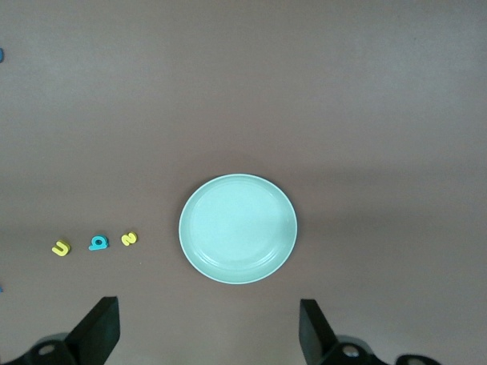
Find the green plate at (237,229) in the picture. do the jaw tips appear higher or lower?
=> lower
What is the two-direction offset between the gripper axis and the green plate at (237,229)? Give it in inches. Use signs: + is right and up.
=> 0.9, -1.8
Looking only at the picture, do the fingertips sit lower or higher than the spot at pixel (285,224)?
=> lower
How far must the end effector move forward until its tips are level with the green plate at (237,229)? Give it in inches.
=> 14.8
